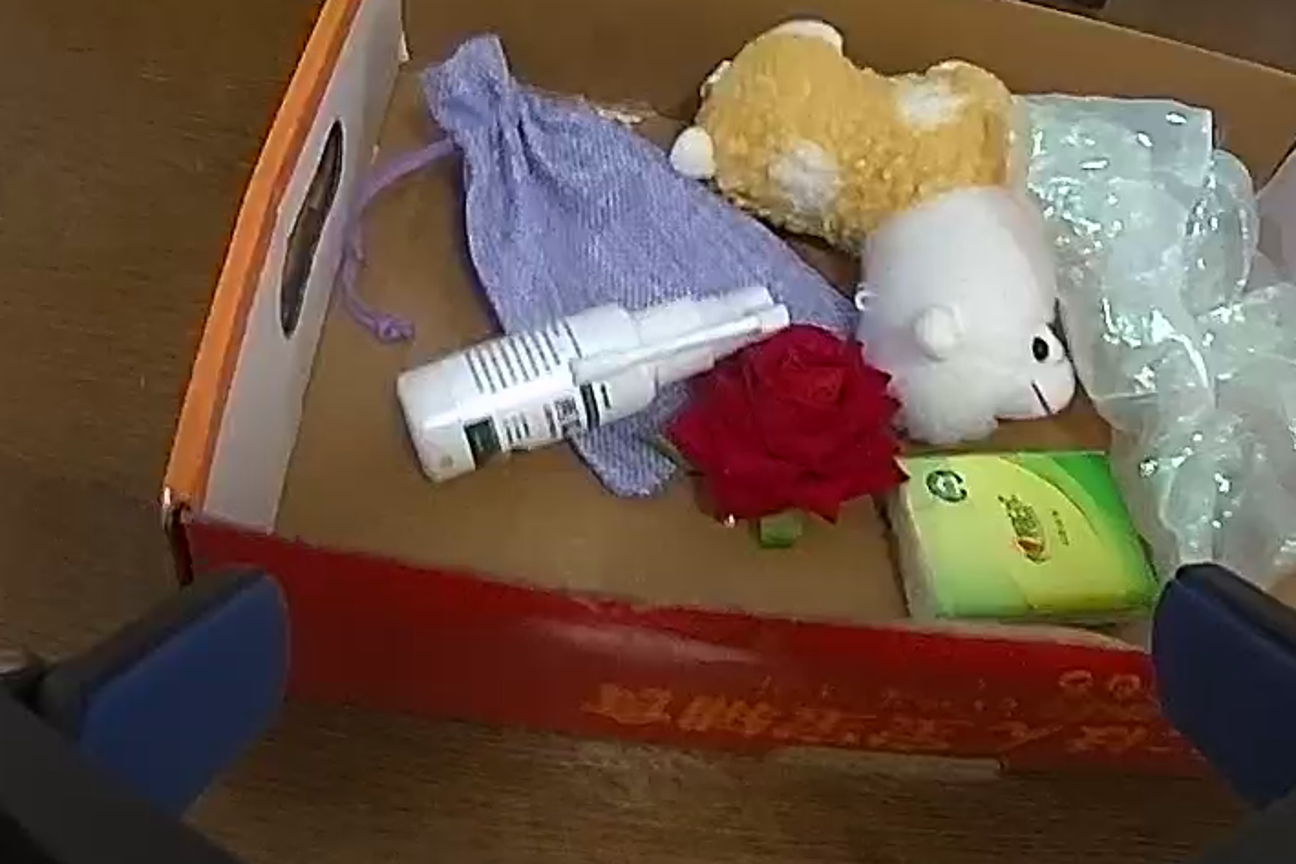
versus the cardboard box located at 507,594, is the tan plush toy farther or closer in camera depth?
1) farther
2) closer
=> 1
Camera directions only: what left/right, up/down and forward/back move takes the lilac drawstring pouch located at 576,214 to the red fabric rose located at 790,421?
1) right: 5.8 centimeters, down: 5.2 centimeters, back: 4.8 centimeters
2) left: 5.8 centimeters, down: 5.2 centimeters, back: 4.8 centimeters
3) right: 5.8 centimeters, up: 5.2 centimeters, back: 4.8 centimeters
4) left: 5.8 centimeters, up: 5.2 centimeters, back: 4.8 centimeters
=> 1
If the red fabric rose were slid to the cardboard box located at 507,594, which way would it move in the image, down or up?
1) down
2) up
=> 1
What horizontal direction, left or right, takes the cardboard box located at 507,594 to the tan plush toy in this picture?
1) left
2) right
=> 2
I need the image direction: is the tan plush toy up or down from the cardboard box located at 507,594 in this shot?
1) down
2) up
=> 2
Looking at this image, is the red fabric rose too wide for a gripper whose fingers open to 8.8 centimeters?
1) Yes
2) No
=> 2
